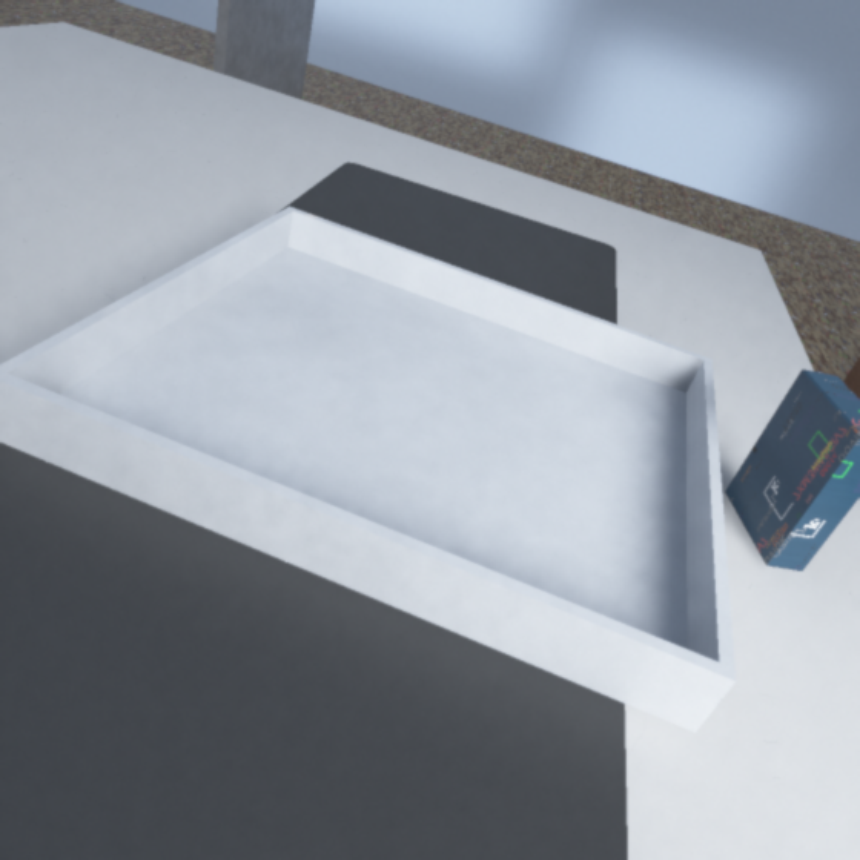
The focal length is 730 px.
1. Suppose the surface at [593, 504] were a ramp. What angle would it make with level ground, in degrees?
0°
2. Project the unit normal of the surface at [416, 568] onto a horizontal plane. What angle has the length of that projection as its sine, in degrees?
90°
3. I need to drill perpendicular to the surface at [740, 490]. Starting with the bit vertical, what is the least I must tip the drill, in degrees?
90°
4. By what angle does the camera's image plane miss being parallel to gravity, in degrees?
34°
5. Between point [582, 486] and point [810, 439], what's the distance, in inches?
3 inches
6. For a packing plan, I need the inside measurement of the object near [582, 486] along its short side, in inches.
8 inches
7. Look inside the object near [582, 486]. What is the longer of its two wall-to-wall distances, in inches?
9 inches
